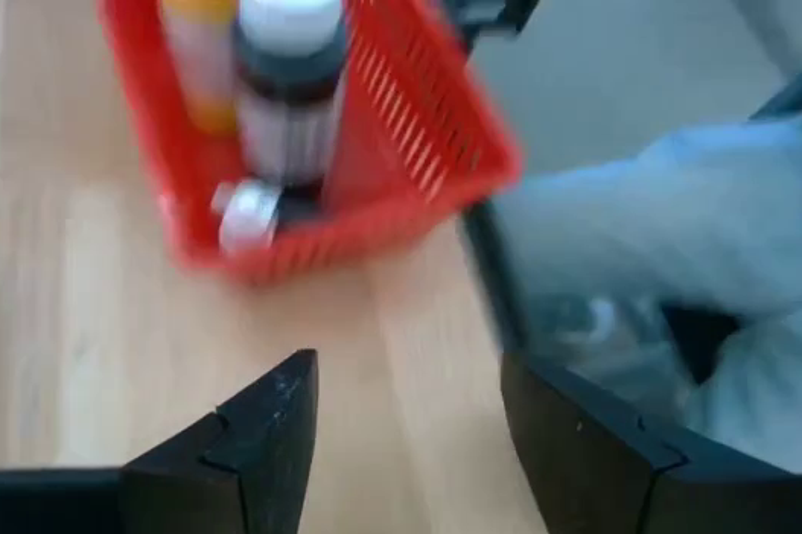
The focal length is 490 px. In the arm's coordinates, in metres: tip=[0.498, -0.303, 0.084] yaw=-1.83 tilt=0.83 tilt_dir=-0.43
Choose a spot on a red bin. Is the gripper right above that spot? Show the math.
Red bin: pixel (326, 168)
Going straight down, the gripper lands at: (352, 427)
Gap right in the image ~ -0.016 m
Gap up in the image ~ 0.086 m
Image right, in the arm's axes = (cos(yaw), sin(yaw)) = (cos(-1.83), sin(-1.83)) = (-0.256, -0.967)
Image up, in the arm's axes = (-sin(yaw), cos(yaw)) = (0.967, -0.256)
Move = gap right * image right + gap up * image up = -0.016 * (-0.256, -0.967) + 0.086 * (0.967, -0.256) = (0.087, -0.007) m
Goal = tip + move = (0.498, -0.303) + (0.087, -0.007) = (0.585, -0.310) m
Length of the move = sqrt(0.087**2 + (-0.007)**2) = 0.087 m
Lined up (within 0.02 m)? 0.087 >= 0.02, so no
